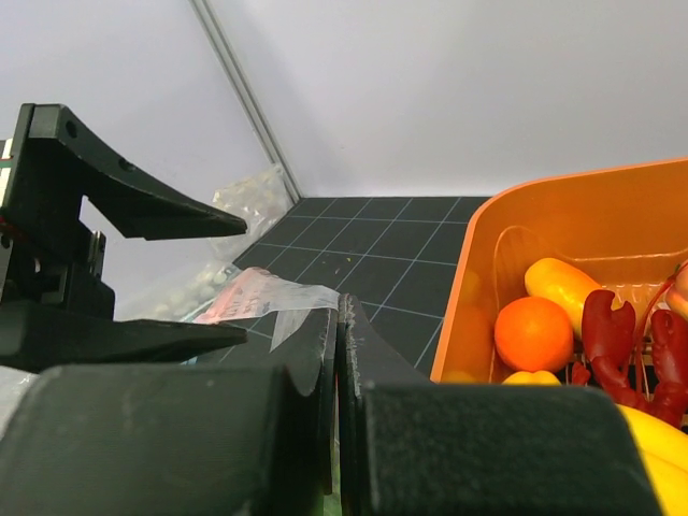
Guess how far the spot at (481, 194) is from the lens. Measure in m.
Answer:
Around 0.782 m.
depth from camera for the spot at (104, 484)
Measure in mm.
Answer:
Around 29 mm.
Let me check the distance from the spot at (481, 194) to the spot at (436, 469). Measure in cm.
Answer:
Around 80.0 cm.
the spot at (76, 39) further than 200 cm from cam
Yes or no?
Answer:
No.
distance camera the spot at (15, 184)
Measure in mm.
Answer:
Around 169 mm.
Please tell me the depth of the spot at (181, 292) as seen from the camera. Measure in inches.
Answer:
Around 33.8 in.
